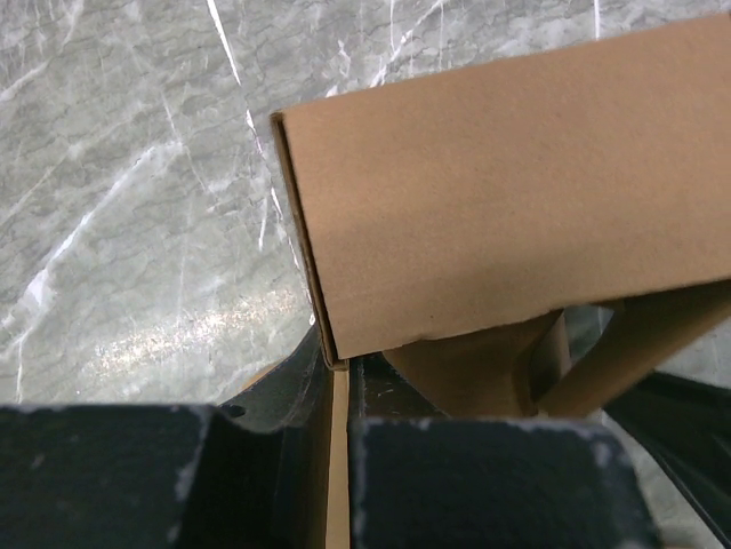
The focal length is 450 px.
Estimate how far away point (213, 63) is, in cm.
21.5
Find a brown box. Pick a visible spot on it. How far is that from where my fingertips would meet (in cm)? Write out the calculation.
Where the fingertips would meet: at (346, 330), depth: about 14.9 cm
Brown box: at (508, 191), depth: about 10.0 cm
Forward = object depth - fingertip depth = 10.0 - 14.9 = -4.9 cm
Right of the fingertips: about 3.8 cm
Down from the fingertips: about -3.7 cm
Distance = sqrt(forward^2 + right^2 + down^2) = sqrt((-4.9)^2 + 3.8^2 + (-3.7)^2) = 7.2 cm
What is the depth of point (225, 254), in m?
0.203
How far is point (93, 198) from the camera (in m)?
0.204
